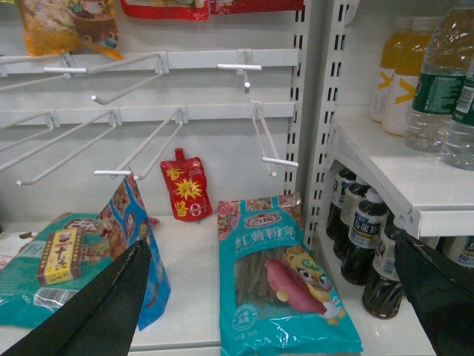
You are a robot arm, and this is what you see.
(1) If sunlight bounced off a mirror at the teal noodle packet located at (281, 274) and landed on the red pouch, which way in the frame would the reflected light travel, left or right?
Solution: left
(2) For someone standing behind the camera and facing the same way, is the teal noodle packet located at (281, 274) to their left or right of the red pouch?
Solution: right
